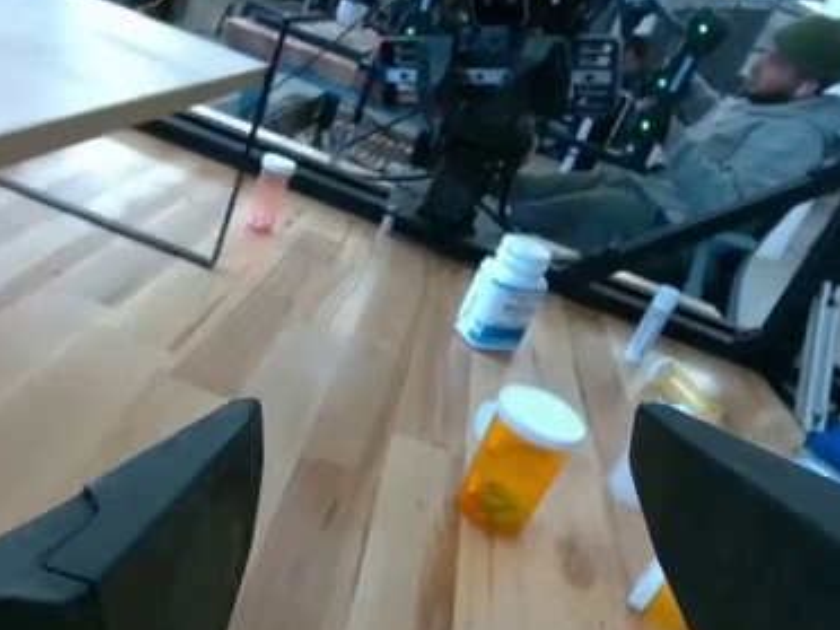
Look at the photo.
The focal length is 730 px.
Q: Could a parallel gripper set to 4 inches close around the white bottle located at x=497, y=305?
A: yep
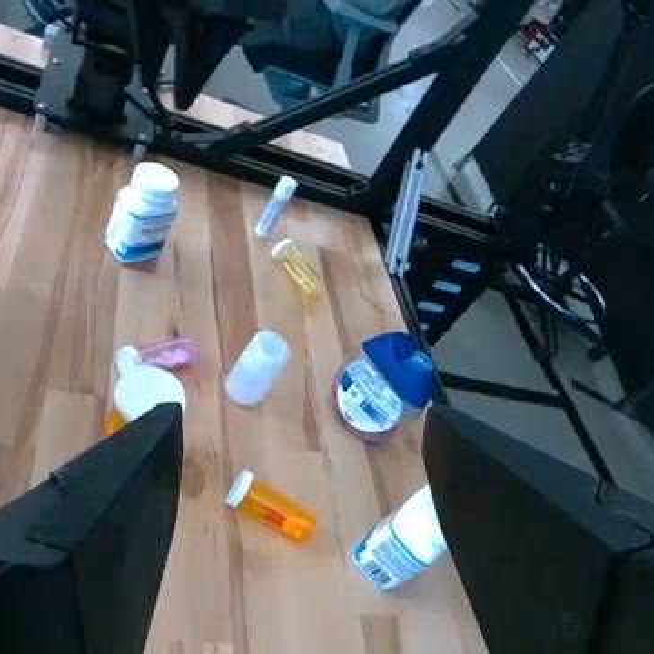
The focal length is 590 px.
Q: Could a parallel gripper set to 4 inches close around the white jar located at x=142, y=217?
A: yep
